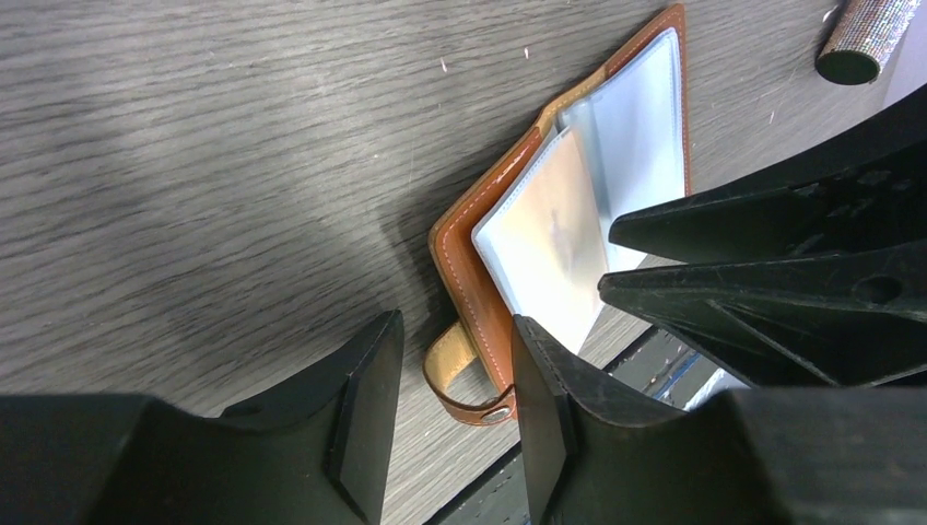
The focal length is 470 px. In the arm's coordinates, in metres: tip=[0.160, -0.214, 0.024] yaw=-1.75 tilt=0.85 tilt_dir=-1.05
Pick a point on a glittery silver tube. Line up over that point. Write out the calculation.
Glittery silver tube: at (873, 22)
Where the gripper would land: (425, 306)
Gap right in the picture ≈ 0.357 m
Gap up in the picture ≈ 0.111 m
Picture right, in the arm's axes = (cos(yaw), sin(yaw)) = (cos(-1.75), sin(-1.75)) = (-0.178, -0.984)
Picture up, in the arm's axes = (-sin(yaw), cos(yaw)) = (0.984, -0.178)
Move = gap right × picture right + gap up × picture up = 0.357 × (-0.178, -0.984) + 0.111 × (0.984, -0.178) = (0.046, -0.371) m
Goal = tip + move = (0.160, -0.214) + (0.046, -0.371) = (0.206, -0.585) m
Distance to move = √(0.046² + (-0.371)²) = 0.374 m
Already lined up (within 0.02 m)? 0.374 ≥ 0.02, so no
